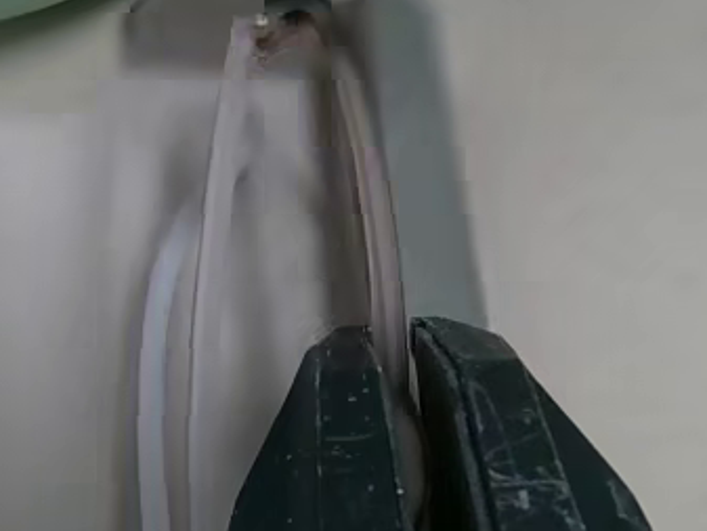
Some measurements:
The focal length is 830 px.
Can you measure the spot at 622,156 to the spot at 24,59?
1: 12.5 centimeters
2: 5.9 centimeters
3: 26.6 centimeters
1
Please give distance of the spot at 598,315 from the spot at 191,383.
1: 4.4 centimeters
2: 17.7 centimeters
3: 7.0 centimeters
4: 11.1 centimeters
3
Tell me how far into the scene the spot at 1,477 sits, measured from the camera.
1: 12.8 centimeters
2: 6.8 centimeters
1
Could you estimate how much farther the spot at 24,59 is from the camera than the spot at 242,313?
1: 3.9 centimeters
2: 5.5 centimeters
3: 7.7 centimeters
2
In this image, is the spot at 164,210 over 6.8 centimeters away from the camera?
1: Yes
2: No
1
